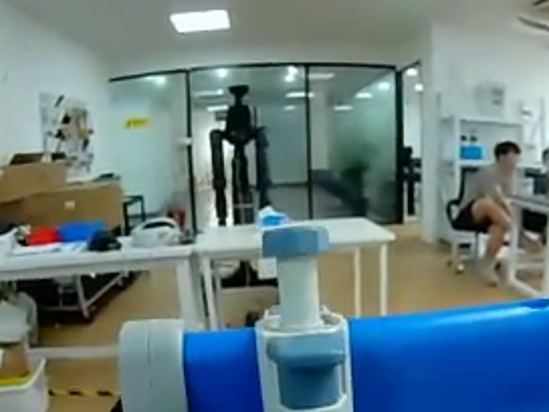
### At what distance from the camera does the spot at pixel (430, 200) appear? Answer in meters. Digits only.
4.65

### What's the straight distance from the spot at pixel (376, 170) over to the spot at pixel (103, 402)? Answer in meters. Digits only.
4.79

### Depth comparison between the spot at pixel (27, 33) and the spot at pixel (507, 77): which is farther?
spot at pixel (507, 77)

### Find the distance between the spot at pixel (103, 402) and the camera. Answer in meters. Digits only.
1.78

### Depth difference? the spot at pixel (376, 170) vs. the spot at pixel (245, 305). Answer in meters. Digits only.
2.75

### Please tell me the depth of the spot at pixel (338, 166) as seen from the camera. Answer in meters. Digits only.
5.78

